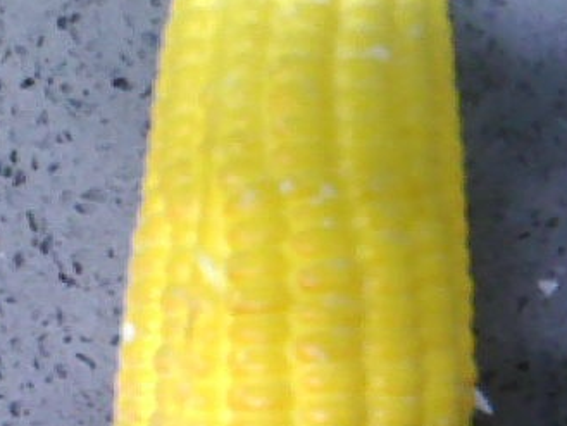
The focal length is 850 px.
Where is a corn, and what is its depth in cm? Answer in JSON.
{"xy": [295, 376], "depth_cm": 9.5}
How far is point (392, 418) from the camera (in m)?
0.096
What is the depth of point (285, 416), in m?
0.094
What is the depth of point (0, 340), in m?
0.140
